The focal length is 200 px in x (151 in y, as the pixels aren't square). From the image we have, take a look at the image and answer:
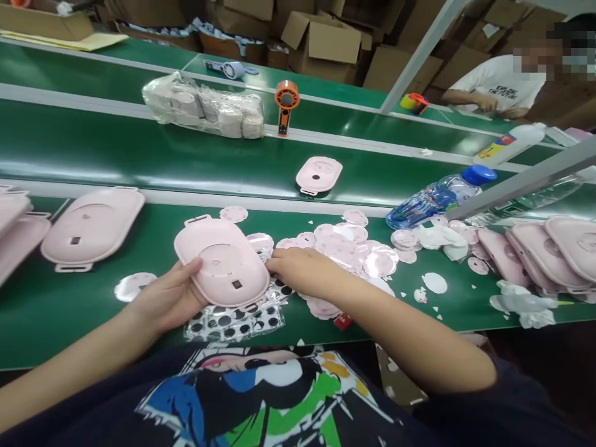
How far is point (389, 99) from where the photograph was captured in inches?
29.47

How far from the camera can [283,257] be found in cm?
28.1

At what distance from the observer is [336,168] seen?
48.9cm

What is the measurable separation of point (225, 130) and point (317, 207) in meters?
0.357

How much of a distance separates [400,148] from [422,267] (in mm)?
551

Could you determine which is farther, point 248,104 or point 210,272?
point 248,104

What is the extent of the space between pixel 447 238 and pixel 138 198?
0.608m

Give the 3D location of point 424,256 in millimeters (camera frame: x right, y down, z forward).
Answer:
(276, 94, 409)

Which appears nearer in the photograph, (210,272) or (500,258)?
(210,272)

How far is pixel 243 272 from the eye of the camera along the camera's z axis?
28.4 cm

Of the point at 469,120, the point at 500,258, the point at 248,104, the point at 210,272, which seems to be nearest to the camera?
the point at 210,272

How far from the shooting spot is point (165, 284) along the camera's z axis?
0.246 m

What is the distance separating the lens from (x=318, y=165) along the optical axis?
1.579 ft

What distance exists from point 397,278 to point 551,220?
0.381m

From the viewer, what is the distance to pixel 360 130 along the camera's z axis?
178.4 centimetres

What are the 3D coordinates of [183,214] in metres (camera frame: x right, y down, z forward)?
(-0.213, -0.022, 0.381)

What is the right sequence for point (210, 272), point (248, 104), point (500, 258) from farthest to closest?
1. point (248, 104)
2. point (500, 258)
3. point (210, 272)

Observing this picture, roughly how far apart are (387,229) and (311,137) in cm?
42.8

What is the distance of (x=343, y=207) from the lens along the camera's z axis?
0.440m

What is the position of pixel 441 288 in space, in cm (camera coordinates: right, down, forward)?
(28.5, 17.0, 36.8)

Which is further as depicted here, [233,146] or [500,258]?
[233,146]

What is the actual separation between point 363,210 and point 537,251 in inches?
14.27

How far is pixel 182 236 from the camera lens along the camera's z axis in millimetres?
303
